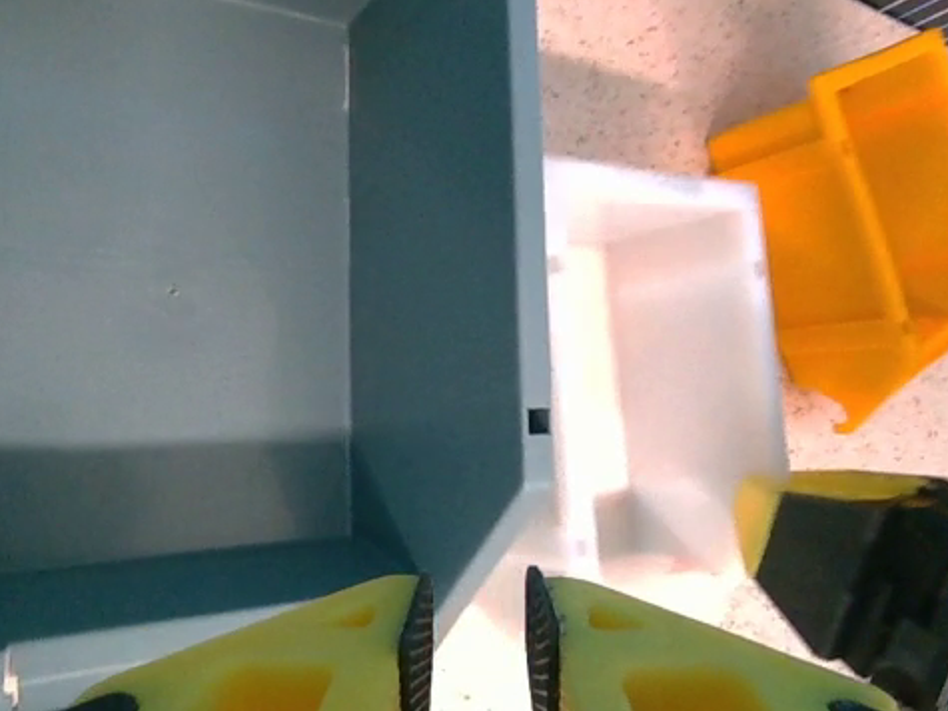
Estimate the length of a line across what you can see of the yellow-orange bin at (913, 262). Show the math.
True size ≈ 14.4 cm
Edges: (818, 76), (924, 366)
Size in pixels = √((924 − 818)² + (366 − 76)²) = 309 px
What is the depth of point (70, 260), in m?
0.253
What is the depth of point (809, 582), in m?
0.264
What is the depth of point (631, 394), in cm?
36.2
